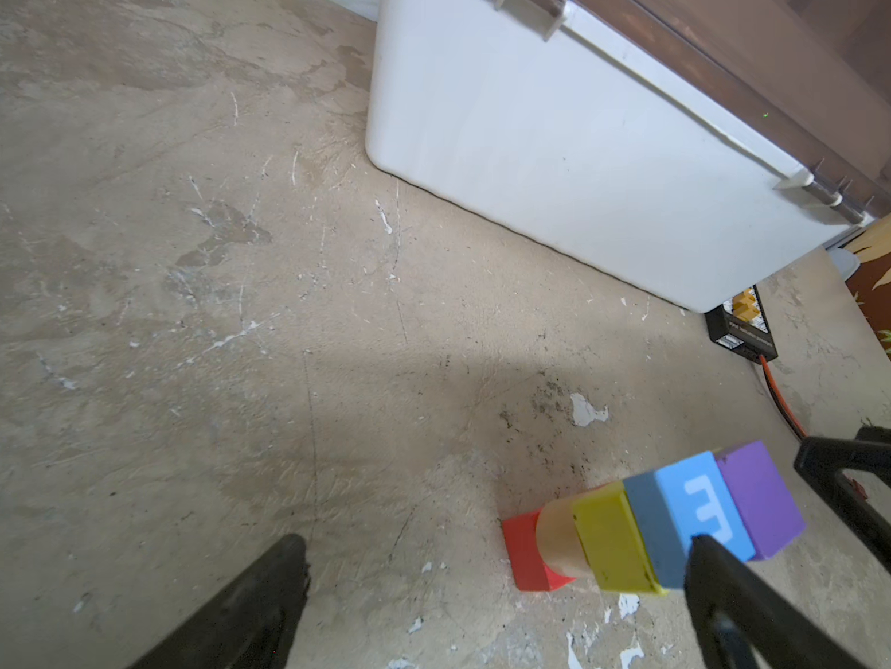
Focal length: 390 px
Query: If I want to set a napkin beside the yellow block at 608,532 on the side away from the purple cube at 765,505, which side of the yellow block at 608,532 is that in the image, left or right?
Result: Left
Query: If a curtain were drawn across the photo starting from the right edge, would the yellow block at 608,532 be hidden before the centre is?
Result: Yes
